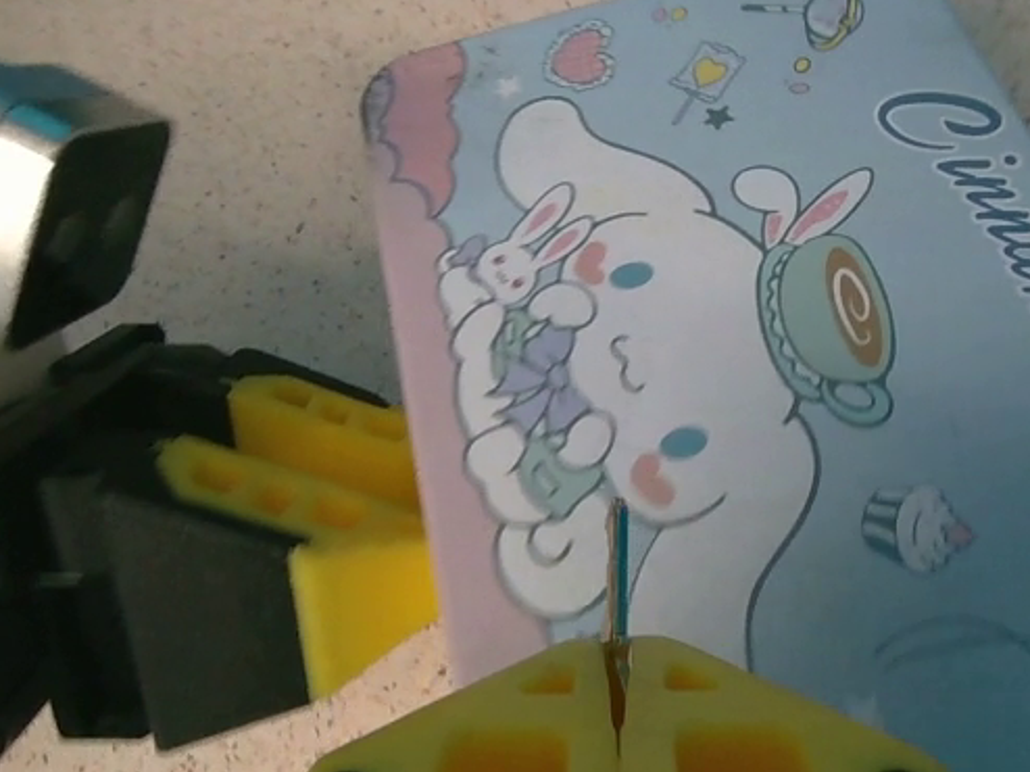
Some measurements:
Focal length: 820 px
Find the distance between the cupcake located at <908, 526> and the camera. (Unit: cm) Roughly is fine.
About 13 centimetres
